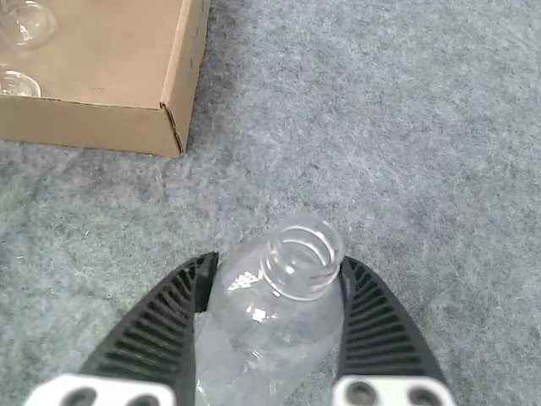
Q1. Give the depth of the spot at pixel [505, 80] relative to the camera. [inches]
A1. Somewhere near 10.0 inches.

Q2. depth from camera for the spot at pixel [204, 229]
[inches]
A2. Roughly 8.2 inches.

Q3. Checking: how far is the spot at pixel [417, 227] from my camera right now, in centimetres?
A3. About 21.7 centimetres from the camera.

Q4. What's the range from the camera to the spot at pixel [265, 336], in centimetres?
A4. The depth is 13.0 centimetres.

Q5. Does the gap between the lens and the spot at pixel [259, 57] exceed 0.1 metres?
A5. yes

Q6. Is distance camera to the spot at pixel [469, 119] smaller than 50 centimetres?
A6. yes

